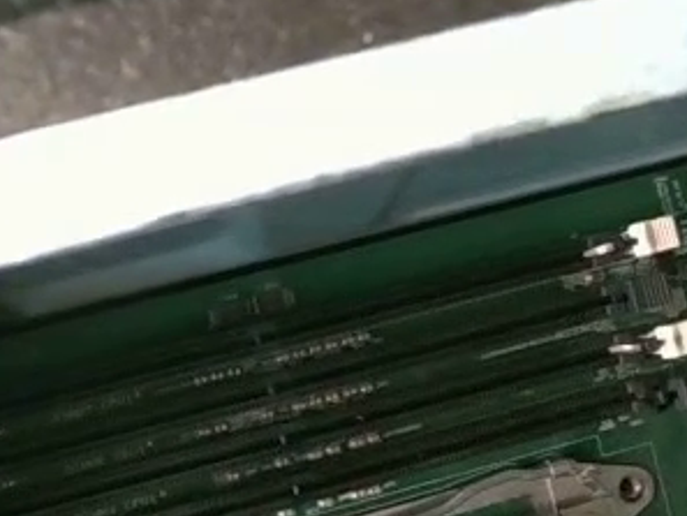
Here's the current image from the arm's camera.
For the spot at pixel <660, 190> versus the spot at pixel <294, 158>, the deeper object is the spot at pixel <660, 190>.
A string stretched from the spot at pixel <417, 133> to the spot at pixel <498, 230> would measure 0.152 metres.
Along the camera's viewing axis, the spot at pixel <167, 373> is 0.182 metres out.
